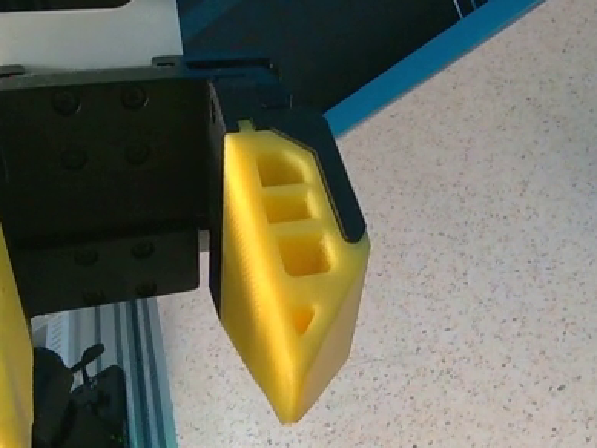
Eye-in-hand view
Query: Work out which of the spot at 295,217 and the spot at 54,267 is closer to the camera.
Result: Going with the spot at 295,217.
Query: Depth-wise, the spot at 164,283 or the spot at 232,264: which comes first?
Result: Closer: the spot at 232,264
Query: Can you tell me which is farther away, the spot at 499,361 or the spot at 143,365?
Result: The spot at 143,365 sits farther back.
